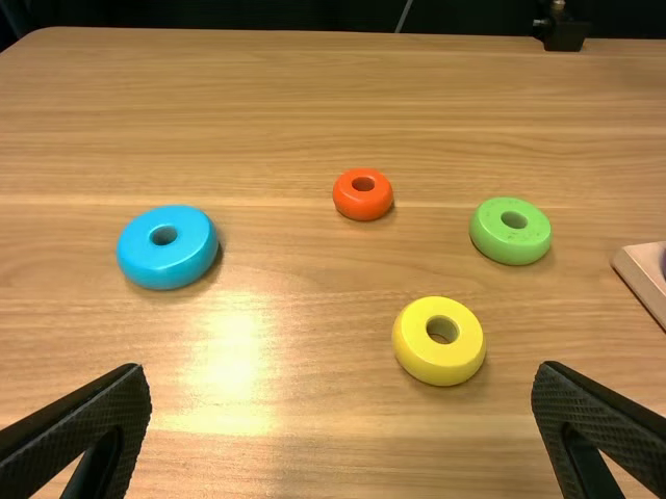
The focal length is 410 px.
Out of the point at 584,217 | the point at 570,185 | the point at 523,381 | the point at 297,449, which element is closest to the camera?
the point at 297,449

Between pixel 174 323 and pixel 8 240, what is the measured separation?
144mm

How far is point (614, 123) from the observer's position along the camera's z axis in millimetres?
397

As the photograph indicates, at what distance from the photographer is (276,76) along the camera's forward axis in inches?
17.71

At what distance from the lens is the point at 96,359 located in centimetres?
21.6

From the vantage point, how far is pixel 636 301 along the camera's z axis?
0.818 feet

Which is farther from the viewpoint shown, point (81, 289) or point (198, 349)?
point (81, 289)

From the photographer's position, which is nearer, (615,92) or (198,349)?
(198,349)

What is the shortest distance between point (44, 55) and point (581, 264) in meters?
0.597

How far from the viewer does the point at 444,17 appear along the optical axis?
547 millimetres

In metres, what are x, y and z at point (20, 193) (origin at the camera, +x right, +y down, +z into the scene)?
(-0.240, -0.041, 0.306)

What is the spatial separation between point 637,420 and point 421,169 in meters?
0.291

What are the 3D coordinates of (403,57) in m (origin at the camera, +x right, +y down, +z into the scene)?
(0.081, -0.231, 0.492)

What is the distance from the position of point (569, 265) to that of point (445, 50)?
0.356m

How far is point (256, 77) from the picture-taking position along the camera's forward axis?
44.7cm

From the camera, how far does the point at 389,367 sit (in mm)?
216

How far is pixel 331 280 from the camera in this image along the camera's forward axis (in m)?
0.257

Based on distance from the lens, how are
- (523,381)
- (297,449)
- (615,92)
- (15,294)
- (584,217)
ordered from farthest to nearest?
(615,92) → (584,217) → (15,294) → (523,381) → (297,449)

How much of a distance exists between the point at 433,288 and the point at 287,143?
0.619 ft

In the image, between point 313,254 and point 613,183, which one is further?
point 613,183

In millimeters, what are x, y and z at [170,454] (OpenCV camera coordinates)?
(-76, 95, 184)

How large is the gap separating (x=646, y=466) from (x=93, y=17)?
29.57 inches

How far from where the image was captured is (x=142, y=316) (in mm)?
235
